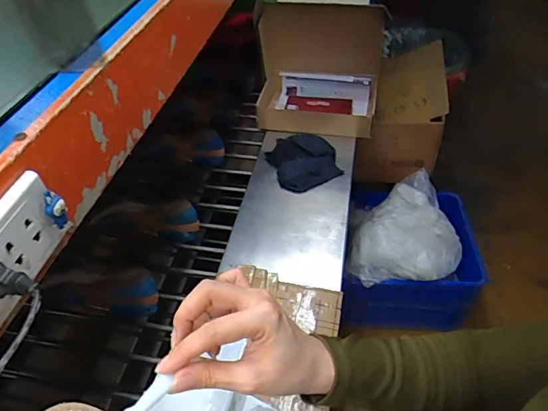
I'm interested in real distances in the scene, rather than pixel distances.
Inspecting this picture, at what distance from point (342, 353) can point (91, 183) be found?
0.950 feet

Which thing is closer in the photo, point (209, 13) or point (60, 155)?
point (60, 155)

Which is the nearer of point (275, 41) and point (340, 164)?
point (340, 164)

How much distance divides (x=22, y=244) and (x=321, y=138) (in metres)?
0.845

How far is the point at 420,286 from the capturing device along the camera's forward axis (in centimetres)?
135.7

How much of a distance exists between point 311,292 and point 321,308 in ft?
0.122

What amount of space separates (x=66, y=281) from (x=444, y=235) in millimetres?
1116

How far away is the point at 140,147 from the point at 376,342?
90.1 cm

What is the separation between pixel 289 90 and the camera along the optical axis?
1287 mm

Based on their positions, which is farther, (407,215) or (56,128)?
(407,215)

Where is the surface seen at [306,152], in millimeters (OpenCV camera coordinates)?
(79, -129, 1027)

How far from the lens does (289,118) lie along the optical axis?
1.136 metres

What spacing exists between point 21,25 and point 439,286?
4.355 feet

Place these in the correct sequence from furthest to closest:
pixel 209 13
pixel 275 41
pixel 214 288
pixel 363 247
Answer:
pixel 363 247, pixel 275 41, pixel 209 13, pixel 214 288

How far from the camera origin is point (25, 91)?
38.3cm

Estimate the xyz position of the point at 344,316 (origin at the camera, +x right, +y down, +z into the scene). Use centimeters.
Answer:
(25.4, 39.8, 150.8)

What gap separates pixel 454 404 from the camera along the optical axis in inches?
15.53

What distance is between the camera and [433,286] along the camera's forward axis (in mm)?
1357

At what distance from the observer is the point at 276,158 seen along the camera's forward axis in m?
1.045

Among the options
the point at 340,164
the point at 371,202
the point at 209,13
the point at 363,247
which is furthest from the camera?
the point at 371,202

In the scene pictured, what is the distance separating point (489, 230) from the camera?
200.1cm

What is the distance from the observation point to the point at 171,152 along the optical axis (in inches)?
43.93

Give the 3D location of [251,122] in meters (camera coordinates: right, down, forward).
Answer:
(-0.069, -0.258, 1.296)
